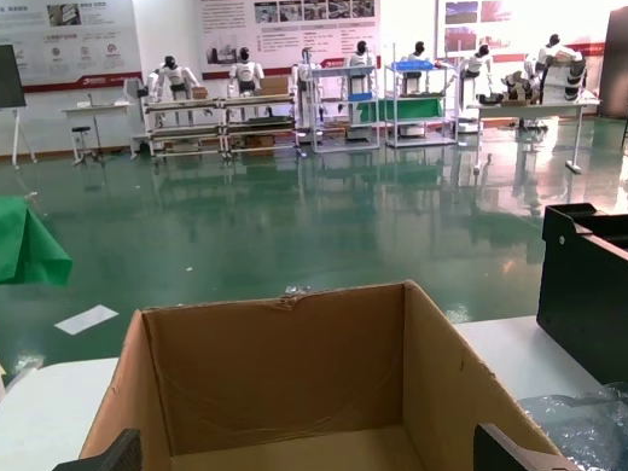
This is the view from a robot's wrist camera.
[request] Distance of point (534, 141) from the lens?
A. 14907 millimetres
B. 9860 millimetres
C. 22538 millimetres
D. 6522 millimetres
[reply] D. 6522 millimetres
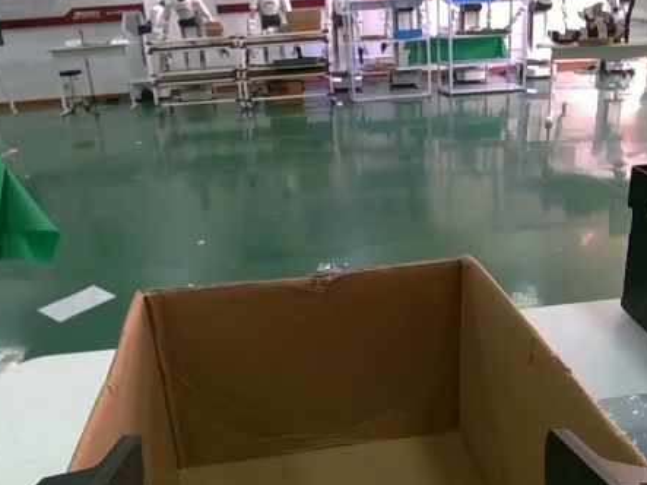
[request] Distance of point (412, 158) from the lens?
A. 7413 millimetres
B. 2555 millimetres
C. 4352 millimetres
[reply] C. 4352 millimetres
